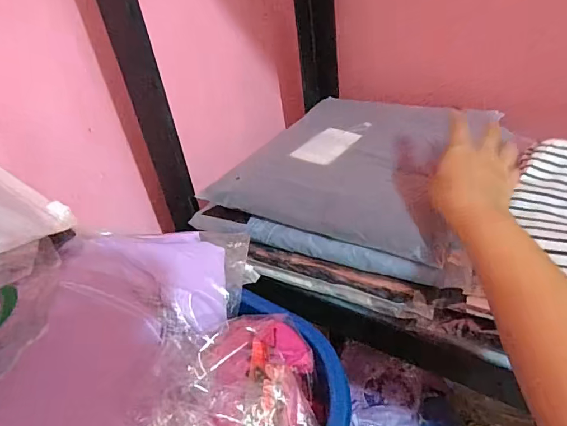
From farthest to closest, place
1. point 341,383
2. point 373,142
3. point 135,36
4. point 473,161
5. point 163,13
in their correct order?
point 163,13 > point 373,142 > point 135,36 > point 473,161 > point 341,383

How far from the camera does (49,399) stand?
0.859ft

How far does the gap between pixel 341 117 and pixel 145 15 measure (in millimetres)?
325

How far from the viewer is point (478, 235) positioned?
1.166 feet

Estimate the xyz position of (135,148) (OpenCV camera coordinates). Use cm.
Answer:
(-20.9, -9.1, 61.4)

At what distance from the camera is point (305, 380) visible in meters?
0.338

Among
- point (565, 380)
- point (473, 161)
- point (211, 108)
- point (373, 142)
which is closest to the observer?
point (565, 380)

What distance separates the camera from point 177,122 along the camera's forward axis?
0.718 m

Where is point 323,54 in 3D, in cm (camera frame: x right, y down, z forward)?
(7.0, -28.1, 77.0)

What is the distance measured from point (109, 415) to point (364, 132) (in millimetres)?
465

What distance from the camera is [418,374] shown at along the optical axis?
1119mm

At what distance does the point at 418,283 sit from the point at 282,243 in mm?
155

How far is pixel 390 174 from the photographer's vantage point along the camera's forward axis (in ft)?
1.678

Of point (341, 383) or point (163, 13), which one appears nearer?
point (341, 383)

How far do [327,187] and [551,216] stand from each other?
0.237 meters

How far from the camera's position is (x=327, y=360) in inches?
13.42

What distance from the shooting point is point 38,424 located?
9.85 inches

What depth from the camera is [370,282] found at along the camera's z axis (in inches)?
18.07

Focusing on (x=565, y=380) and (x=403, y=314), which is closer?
(x=565, y=380)

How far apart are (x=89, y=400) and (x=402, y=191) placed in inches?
14.04

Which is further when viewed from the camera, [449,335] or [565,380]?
[449,335]

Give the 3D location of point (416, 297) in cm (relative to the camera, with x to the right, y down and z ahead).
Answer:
(13.5, 8.6, 44.0)

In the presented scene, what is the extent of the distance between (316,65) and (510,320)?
1.922 feet
